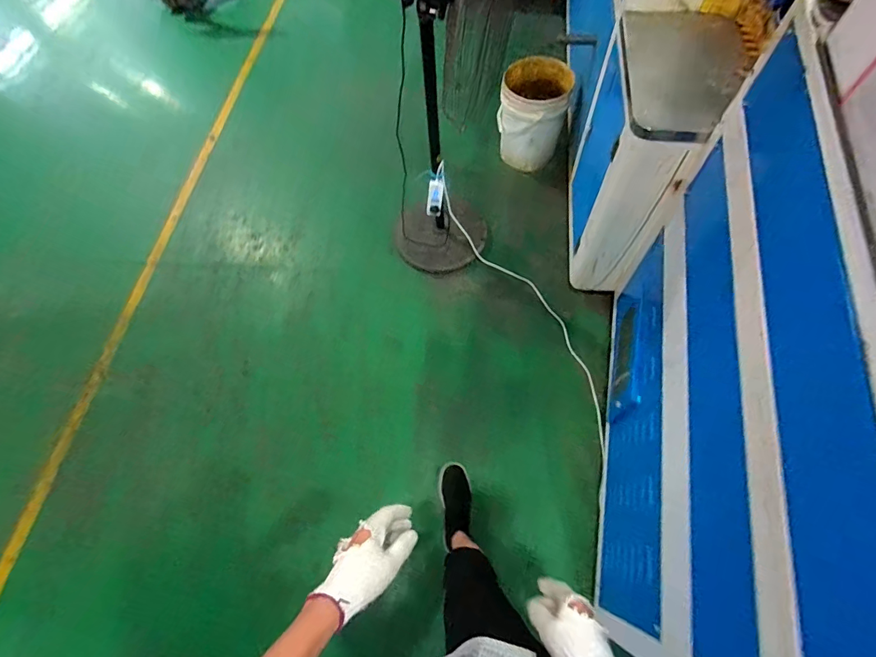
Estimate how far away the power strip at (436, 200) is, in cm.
157.2
